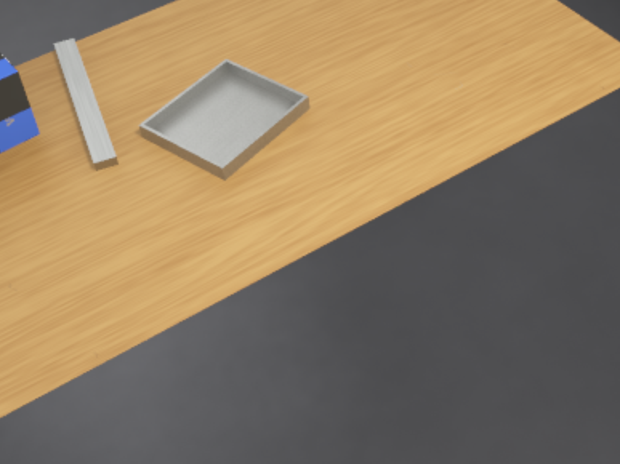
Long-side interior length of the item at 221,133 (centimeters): 8.2
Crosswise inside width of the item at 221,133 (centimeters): 7.2
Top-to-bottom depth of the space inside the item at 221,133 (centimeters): 0.9
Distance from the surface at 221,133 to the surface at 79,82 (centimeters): 12.1
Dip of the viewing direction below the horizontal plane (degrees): 46
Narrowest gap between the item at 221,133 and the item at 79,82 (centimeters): 2.1
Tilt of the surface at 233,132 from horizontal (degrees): 0
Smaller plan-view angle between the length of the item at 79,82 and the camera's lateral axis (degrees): 70
